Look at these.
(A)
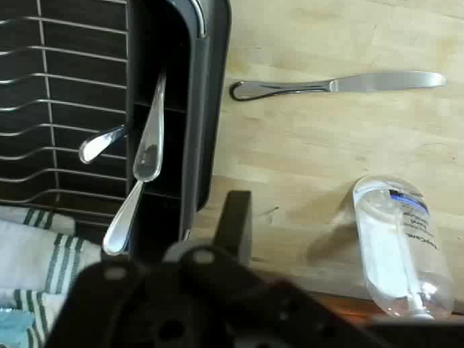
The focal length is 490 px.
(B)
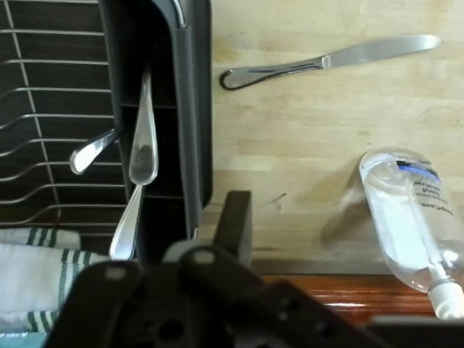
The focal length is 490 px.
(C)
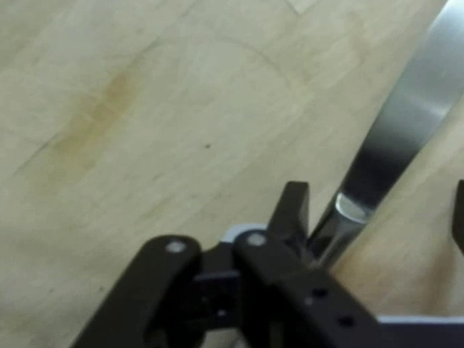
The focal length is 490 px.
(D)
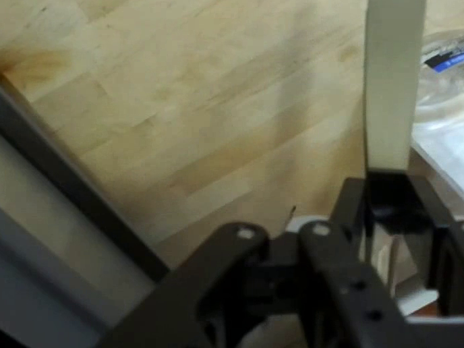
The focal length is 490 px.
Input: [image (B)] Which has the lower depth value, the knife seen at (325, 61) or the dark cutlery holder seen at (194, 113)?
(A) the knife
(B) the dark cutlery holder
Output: (B) the dark cutlery holder
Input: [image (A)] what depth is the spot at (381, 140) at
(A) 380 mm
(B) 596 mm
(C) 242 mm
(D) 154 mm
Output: (B) 596 mm
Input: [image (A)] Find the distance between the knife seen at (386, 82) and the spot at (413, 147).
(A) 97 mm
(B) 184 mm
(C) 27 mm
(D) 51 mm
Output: (A) 97 mm
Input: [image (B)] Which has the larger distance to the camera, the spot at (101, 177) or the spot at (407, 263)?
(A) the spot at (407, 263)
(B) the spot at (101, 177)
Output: (B) the spot at (101, 177)
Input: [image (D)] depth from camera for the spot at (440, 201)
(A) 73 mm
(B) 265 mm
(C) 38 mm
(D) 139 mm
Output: (D) 139 mm
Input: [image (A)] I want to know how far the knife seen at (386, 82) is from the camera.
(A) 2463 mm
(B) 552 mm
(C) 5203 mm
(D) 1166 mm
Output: (B) 552 mm
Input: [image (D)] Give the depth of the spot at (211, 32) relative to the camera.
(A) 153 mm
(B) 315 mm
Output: (B) 315 mm
